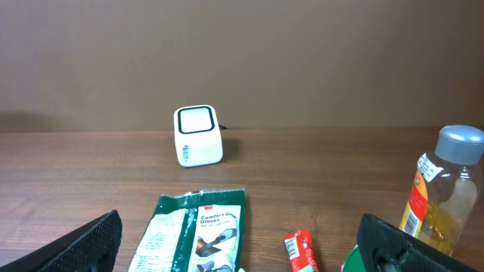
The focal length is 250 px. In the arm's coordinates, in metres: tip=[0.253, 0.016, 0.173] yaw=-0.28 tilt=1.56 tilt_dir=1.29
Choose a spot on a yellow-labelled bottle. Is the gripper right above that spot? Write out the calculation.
Yellow-labelled bottle: at (443, 188)
Going straight down, the gripper lands: below the image
Offset right in the image ≈ 0.179 m
Offset up in the image ≈ 0.107 m
Image right, in the arm's axes = (cos(yaw), sin(yaw)) = (cos(-0.28), sin(-0.28)) = (0.961, -0.276)
Image up, in the arm's axes = (-sin(yaw), cos(yaw)) = (0.276, 0.961)
Move = offset right × image right + offset up × image up = 0.179 × (0.961, -0.276) + 0.107 × (0.276, 0.961) = (0.202, 0.053) m
Target = tip + move = (0.253, 0.016) + (0.202, 0.053) = (0.455, 0.069) m
Distance to move = √(0.202² + 0.053²) = 0.209 m
Lined up (within 0.02 m)? 0.209 ≥ 0.02, so no
